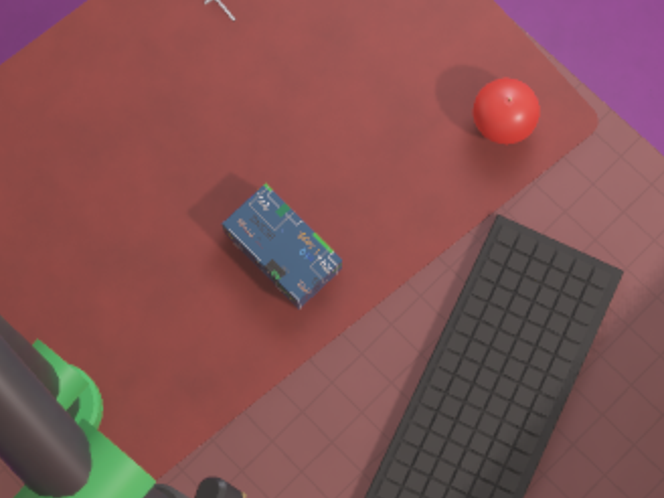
[INFO] distance camera to the keyboard seen at column 462, row 458: 151cm
[INFO] the box seen at column 282, row 245 distance to camera: 154cm
[INFO] measured depth of pixel column 308, row 274: 153cm
[INFO] Euclidean the keyboard seen at column 462, row 458–the box seen at column 282, row 245: 26cm
[INFO] depth to pixel column 440, row 355: 154cm
